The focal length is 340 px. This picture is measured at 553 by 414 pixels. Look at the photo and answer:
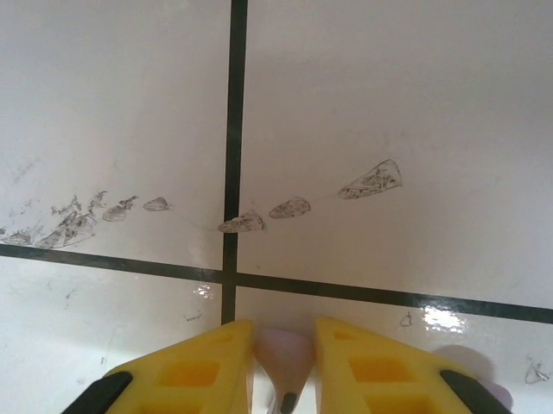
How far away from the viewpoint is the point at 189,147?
8.7 centimetres

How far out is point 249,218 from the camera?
0.291 ft

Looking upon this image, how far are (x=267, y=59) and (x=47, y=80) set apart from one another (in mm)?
58

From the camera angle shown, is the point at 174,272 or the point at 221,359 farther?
the point at 174,272

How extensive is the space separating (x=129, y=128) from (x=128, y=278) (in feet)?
0.14

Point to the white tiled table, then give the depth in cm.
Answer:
[390, 129], 7.9 cm

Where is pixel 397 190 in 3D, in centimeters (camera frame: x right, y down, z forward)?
(2.9, -0.5, 8.2)

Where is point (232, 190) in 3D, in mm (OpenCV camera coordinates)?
(-11, -5, 88)

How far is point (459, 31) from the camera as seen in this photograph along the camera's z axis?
7.3 centimetres

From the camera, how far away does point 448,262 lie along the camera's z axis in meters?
0.08

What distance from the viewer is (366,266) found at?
0.09m

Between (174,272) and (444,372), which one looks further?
(174,272)

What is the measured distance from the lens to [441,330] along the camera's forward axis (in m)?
0.09

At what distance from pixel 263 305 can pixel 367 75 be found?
0.06 m

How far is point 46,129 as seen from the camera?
0.09m

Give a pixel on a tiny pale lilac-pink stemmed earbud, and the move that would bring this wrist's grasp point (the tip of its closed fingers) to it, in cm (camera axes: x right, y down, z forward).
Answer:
(283, 363), offset (0.0, 0.6, -0.4)

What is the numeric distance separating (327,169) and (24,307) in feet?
0.34

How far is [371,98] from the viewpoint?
0.256 feet
